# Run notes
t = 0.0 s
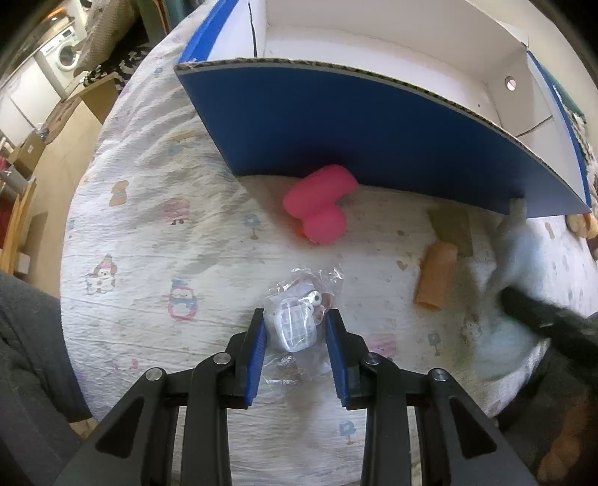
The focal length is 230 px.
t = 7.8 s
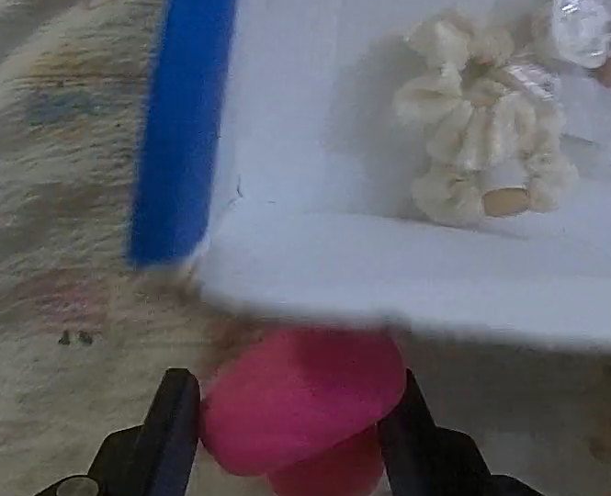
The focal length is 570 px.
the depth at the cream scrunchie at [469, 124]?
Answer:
Roughly 5.5 inches.
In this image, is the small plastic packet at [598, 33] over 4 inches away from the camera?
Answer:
Yes.
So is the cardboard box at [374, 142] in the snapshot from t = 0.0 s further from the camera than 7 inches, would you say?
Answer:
No.
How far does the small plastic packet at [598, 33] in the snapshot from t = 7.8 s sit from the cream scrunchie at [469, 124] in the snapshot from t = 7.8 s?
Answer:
Roughly 2.8 inches.
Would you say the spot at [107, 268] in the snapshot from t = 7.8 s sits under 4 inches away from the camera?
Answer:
No.
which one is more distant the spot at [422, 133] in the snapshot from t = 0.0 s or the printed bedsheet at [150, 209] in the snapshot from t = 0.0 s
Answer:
The printed bedsheet at [150, 209] in the snapshot from t = 0.0 s.
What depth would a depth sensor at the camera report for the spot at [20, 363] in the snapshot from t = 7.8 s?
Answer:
Roughly 5.7 inches.
